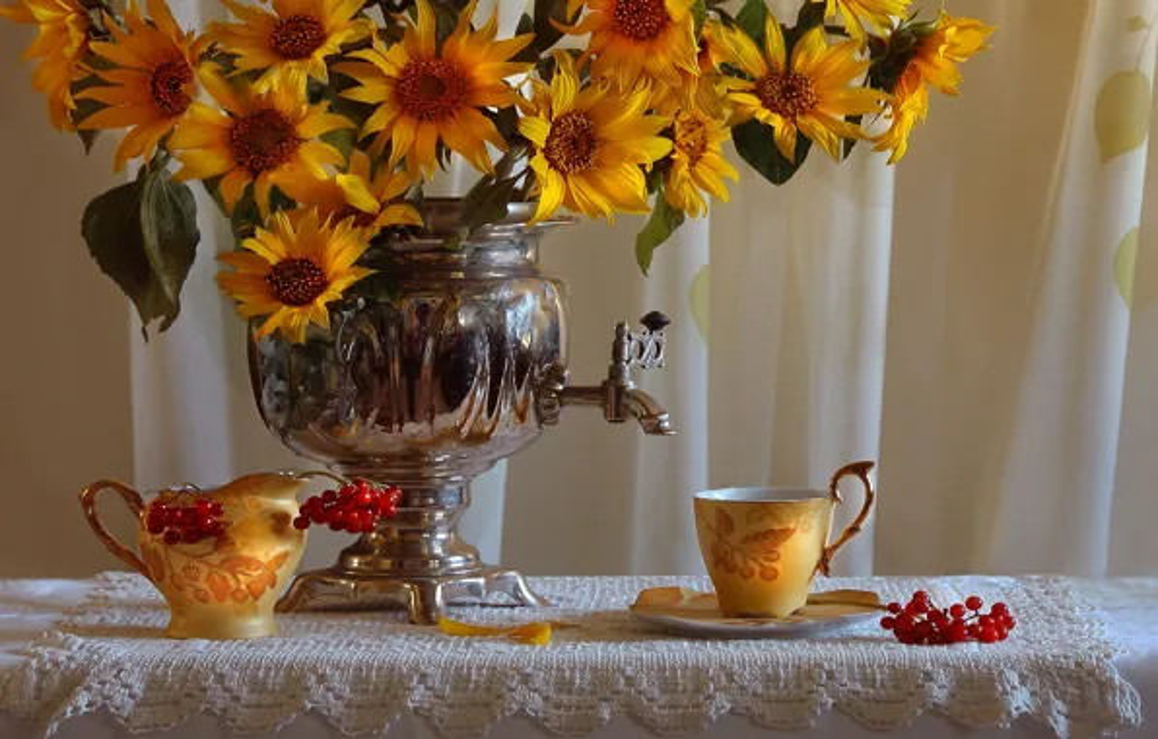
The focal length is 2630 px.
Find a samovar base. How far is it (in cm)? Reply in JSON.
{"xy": [407, 592], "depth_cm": 158.3}
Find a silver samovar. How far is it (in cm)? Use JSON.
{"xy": [436, 401], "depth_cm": 156.2}
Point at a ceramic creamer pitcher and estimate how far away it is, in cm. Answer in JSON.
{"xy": [212, 551], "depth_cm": 148.4}
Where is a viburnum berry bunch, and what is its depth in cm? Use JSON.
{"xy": [949, 621], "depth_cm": 147.2}
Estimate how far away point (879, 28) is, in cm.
153.1
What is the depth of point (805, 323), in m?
2.005
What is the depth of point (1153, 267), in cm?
199.0
